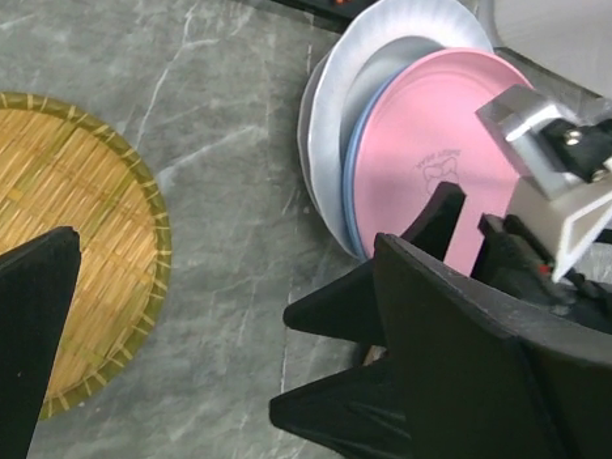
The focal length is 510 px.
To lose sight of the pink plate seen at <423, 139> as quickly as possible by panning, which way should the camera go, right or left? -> Left.
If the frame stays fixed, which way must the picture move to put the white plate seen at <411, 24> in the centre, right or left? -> Left.
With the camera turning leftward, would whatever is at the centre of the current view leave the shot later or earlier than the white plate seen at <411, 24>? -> Later.
